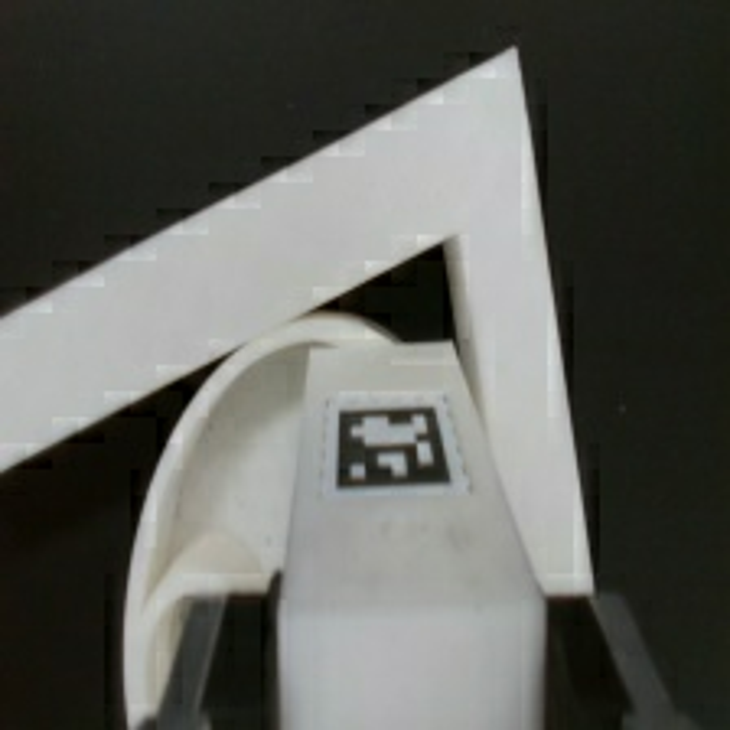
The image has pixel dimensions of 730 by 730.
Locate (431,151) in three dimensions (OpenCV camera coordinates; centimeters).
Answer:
(1.5, -2.9, 12.7)

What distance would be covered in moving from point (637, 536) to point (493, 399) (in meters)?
0.07

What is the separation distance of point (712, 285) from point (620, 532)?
51mm

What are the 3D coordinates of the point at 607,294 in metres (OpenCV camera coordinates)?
(0.073, -0.011, 0.159)

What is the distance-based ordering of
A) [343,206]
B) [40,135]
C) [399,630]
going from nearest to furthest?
[399,630] → [343,206] → [40,135]

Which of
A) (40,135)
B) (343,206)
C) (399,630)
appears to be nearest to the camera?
(399,630)

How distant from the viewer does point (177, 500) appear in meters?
0.14

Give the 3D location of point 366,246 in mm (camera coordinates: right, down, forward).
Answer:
(-1, -16, 128)

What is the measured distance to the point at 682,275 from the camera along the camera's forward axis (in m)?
0.16

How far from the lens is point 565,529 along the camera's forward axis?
0.441ft

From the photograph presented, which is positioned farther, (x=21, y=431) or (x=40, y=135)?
(x=40, y=135)

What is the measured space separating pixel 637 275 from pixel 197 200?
0.441 feet

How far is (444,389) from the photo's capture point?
0.337 ft

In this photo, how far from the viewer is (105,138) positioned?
15.3 centimetres

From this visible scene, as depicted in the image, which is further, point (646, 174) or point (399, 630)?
point (646, 174)

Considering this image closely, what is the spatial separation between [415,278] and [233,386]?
5.7 cm

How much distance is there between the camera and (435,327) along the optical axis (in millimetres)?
159

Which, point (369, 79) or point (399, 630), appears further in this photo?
point (369, 79)

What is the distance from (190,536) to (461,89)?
3.91 inches

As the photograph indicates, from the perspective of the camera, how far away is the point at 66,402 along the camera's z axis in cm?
13.0

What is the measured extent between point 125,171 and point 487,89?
0.344 ft

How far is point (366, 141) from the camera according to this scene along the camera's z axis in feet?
0.41

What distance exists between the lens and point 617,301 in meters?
0.16
